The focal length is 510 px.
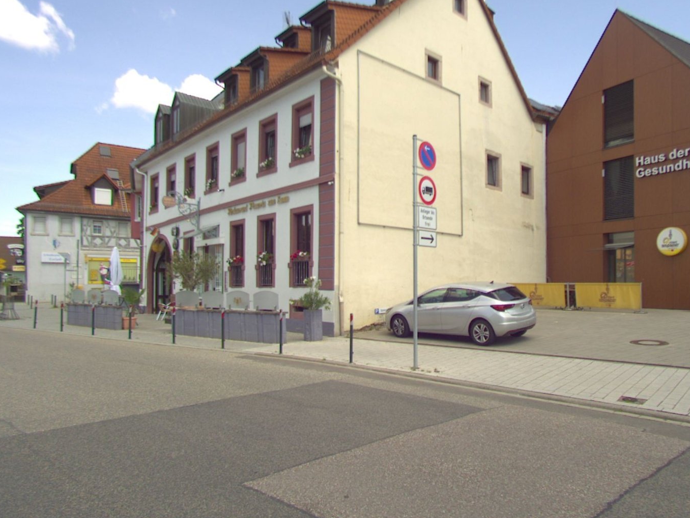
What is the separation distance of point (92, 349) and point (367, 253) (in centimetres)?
774

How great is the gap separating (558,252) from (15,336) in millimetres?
20579

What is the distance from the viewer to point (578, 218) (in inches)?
846

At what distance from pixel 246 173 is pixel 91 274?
31953mm

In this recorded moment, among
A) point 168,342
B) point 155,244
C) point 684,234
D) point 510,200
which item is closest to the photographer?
point 168,342

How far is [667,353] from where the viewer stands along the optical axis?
9.43 meters

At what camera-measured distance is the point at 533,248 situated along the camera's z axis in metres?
21.9

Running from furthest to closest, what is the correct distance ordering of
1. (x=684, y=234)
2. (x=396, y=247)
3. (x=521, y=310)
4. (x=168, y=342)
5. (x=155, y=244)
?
(x=155, y=244) > (x=684, y=234) > (x=396, y=247) > (x=168, y=342) > (x=521, y=310)

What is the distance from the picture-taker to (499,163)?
814 inches

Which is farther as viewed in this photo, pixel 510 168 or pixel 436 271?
pixel 510 168

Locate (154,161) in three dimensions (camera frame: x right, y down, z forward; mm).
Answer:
(-9666, -4805, 26674)

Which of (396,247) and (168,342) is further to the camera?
(396,247)

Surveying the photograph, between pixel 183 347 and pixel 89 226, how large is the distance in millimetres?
37470

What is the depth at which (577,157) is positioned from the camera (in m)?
21.5

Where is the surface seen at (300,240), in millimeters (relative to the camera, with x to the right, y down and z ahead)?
(-1420, -568, 16516)

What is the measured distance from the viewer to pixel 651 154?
1865 centimetres

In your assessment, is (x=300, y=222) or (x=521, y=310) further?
(x=300, y=222)

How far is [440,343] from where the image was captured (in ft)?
39.1

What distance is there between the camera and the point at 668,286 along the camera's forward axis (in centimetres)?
1797

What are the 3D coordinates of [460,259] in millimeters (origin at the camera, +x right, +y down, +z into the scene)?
(4286, 3, 18594)

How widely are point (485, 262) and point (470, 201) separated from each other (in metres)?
2.38

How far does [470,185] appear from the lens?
19232 millimetres

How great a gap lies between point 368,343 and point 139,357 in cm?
506
